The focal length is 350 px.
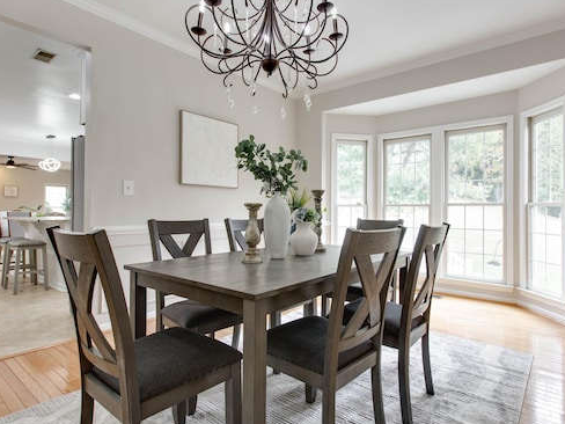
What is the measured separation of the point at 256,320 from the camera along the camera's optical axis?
1200 millimetres

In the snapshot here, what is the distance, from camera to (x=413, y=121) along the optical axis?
4393 millimetres

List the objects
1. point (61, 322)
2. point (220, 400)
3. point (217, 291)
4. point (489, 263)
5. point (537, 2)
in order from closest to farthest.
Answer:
point (217, 291) < point (220, 400) < point (537, 2) < point (61, 322) < point (489, 263)

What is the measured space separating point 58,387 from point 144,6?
280 cm

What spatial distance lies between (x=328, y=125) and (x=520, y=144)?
228cm

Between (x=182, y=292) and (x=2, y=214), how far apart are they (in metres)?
6.32

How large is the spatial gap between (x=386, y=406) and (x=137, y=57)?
10.9 ft

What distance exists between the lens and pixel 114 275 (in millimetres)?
1098

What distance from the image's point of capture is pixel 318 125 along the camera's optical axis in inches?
183

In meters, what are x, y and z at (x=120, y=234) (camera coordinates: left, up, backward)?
(1.38, -0.19, -3.05)

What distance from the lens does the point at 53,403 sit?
193cm

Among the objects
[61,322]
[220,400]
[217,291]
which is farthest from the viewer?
[61,322]

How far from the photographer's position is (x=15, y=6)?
2.46 meters

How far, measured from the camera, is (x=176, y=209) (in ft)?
11.4

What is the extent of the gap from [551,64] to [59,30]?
413 centimetres

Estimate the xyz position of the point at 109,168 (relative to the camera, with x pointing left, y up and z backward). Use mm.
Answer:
(1436, 366, -2958)

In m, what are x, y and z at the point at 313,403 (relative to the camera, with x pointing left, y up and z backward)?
(-0.17, -1.03, -1.88)

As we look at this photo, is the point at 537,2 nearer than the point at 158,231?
No

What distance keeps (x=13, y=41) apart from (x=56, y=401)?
11.2 feet

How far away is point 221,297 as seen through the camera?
4.35 ft

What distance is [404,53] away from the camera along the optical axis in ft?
11.7

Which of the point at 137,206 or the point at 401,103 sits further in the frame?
the point at 401,103

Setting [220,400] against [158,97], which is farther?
[158,97]
